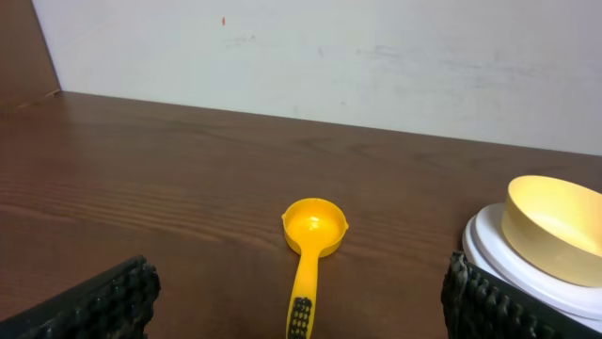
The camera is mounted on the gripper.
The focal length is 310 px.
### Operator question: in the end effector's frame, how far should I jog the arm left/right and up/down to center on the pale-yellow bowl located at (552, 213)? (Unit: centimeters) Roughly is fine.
27 right, then 11 down

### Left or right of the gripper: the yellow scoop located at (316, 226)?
right

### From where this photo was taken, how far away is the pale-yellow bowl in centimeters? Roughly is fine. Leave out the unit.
33

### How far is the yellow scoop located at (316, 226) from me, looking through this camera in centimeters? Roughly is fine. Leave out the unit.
33

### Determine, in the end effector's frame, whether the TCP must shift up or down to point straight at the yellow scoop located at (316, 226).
down

